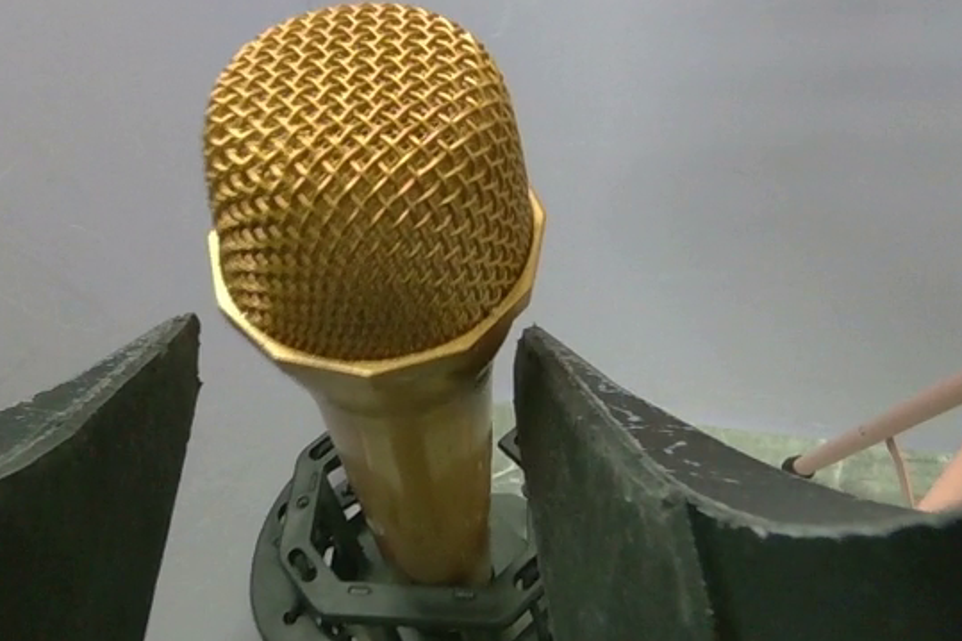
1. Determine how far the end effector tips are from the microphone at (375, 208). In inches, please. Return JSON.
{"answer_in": 2.5}
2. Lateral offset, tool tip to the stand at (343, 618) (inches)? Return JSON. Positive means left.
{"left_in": 0.2}
